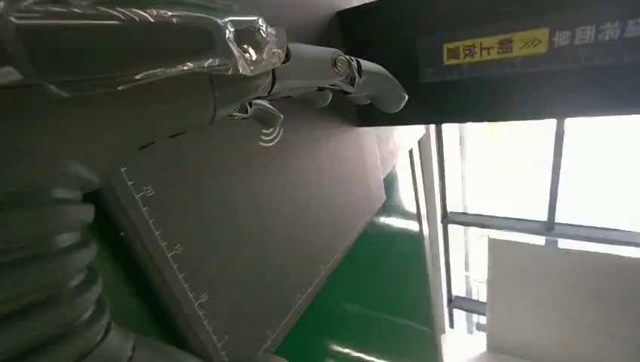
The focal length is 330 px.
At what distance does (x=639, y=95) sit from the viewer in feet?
0.874

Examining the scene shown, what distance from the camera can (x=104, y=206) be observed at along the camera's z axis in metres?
0.189

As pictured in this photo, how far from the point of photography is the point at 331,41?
0.363 metres
